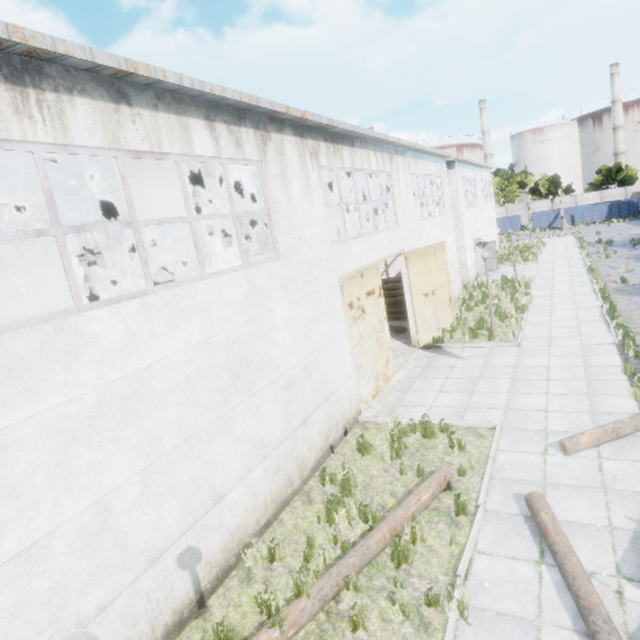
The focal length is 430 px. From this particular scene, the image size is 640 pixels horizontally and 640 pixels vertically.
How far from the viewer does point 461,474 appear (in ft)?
29.3

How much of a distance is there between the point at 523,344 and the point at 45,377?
48.2ft

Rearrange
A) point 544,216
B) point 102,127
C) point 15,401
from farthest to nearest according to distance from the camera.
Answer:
point 544,216 > point 102,127 > point 15,401

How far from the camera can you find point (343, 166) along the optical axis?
40.1 feet

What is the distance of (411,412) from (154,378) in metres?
7.63

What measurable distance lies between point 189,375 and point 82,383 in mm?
1705

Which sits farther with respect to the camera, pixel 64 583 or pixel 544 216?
pixel 544 216

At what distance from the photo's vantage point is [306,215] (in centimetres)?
1039

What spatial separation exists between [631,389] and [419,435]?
5.40 metres

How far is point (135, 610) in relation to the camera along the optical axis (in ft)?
20.6

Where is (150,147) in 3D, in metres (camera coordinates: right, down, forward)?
(-2.55, -2.63, 6.64)

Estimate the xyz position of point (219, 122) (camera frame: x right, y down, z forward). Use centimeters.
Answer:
(-183, -364, 794)

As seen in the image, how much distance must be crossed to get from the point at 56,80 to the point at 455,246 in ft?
71.5

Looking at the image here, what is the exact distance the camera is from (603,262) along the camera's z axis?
26414 mm

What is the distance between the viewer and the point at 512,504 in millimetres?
7857

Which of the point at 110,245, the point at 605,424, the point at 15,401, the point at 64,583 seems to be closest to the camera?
the point at 15,401

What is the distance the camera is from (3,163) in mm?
12561

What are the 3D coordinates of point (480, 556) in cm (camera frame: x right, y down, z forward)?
(256, 371, 695)

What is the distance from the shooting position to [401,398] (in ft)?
43.1

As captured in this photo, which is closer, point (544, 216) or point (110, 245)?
point (110, 245)

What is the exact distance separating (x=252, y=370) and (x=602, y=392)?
913 cm

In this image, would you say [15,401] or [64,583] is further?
[64,583]

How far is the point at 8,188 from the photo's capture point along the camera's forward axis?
15.6 m
